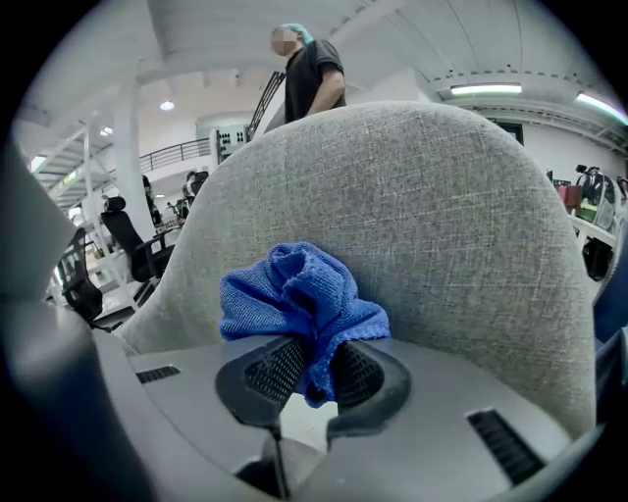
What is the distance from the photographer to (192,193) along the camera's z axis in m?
2.401

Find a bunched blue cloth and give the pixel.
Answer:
(293, 300)
